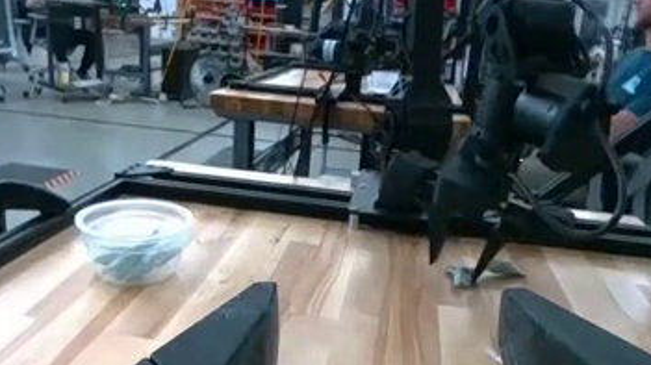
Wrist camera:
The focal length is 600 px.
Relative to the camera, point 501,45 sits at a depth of 531 millimetres.
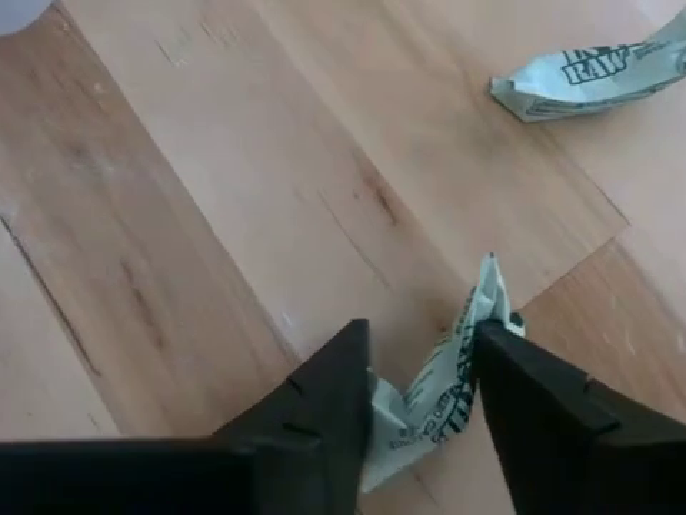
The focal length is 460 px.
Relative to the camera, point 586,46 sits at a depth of 122 millimetres.
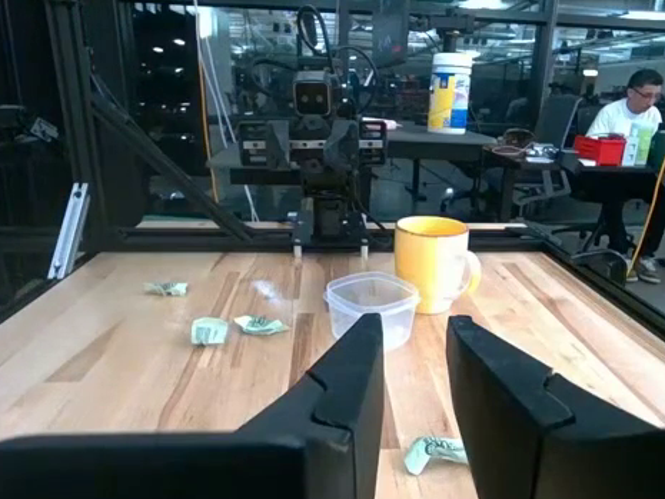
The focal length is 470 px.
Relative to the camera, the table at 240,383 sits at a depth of 417 millimetres.
